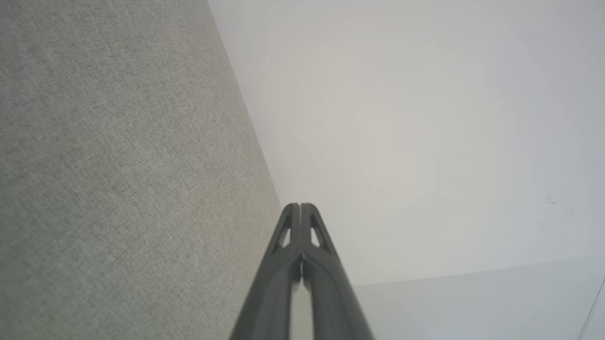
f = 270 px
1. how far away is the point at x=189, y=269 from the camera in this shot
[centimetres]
21.6
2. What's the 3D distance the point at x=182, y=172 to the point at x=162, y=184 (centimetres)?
2.7
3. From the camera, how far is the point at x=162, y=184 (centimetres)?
20.4
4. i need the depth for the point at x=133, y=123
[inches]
7.4
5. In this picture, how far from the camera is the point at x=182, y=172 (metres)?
0.229
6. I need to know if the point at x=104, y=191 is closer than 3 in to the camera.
no
